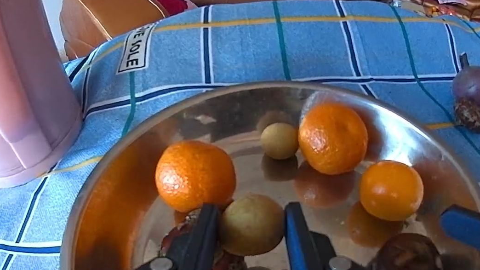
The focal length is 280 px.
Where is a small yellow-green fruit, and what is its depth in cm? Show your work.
Pixel: (279, 140)
Edge pixels: (278, 122), (278, 160)
Span in the image = 160 - 122 = 38 px
Actual span ≈ 2.6 cm
Distance from the camera = focal length * actual span / span in the image = 280 * 2.6 / 38 = 19.2 cm
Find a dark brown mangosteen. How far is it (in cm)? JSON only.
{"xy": [408, 255], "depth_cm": 11.4}
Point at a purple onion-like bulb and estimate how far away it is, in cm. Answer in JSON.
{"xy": [472, 86], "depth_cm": 21.5}
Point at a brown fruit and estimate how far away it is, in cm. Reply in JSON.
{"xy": [470, 115], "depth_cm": 19.9}
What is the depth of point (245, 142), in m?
0.213
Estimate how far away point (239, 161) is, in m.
0.201
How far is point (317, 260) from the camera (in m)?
0.081
